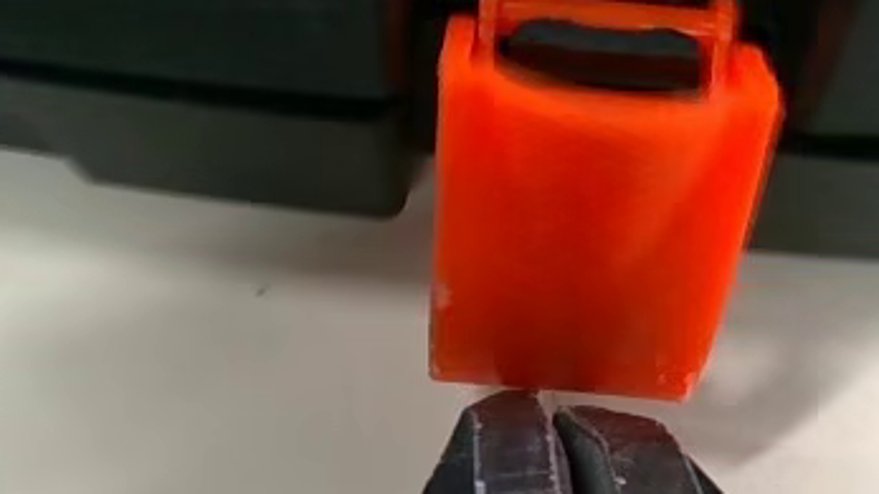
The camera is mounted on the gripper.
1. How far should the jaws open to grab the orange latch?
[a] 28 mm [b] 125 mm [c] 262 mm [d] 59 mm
[a]
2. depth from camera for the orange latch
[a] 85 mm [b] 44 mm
[a]
